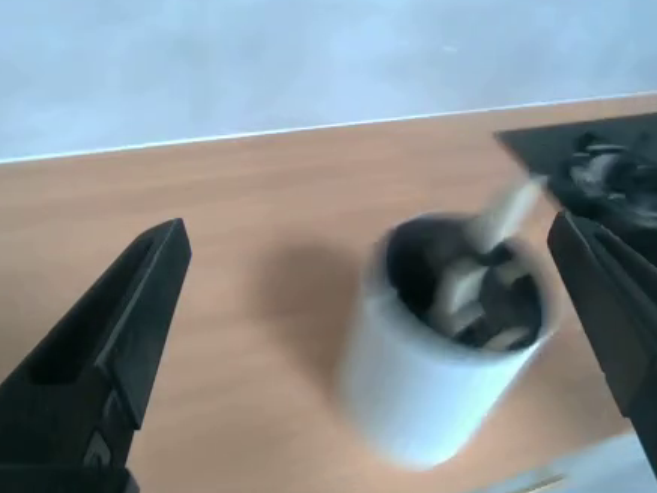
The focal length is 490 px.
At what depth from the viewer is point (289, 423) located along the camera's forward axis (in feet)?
1.533

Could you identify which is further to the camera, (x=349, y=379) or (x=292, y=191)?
(x=292, y=191)

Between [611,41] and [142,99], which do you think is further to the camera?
[611,41]

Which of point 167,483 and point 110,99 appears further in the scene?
point 110,99

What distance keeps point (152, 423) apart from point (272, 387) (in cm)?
11.7

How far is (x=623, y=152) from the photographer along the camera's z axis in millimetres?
836

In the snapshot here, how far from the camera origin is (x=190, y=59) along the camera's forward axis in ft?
2.160

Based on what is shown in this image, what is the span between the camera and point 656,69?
38.70 inches

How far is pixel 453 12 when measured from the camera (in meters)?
0.722

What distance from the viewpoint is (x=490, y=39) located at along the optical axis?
2.571ft

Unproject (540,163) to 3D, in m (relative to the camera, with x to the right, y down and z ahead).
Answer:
(0.362, -0.142, 0.819)

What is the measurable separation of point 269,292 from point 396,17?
17.32 inches

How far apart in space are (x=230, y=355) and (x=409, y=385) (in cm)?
21.5

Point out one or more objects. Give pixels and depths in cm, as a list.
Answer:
- holder (450, 353): 32.5 cm

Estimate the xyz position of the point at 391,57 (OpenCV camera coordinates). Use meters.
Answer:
(0.098, -0.291, 0.749)

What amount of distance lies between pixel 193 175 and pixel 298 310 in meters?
0.260

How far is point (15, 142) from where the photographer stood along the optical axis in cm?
66.2

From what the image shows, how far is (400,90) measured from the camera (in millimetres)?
806
